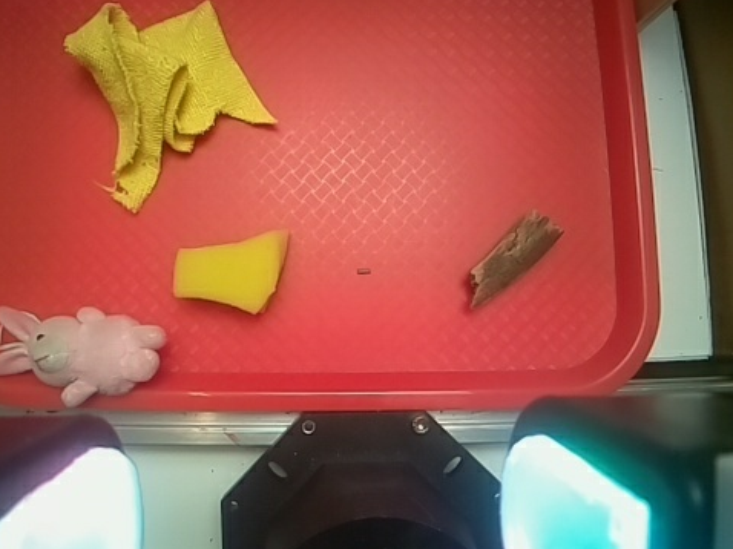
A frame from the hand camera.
In a mirror-image copy of this photo, is the yellow sponge wedge to the left or right of the pink plush bunny? Answer: left
In a frame centered on the wood chip located at (514, 256) with image x pointing right, is the x coordinate of the pink plush bunny negative or positive? Answer: negative
If a horizontal line sweeps down the photo from its top edge, which would it touch first, the wood chip located at (514, 256) or the pink plush bunny? Answer: the wood chip
